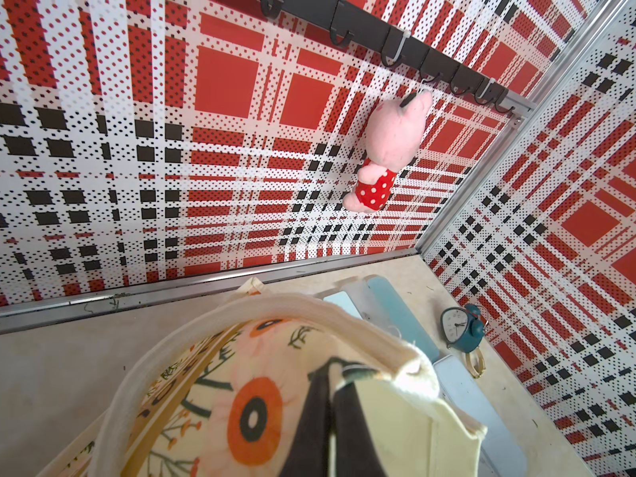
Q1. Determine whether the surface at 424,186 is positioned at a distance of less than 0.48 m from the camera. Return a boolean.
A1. false

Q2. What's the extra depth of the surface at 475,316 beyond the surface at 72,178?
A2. around 0.257 m

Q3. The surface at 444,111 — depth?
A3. around 0.530 m

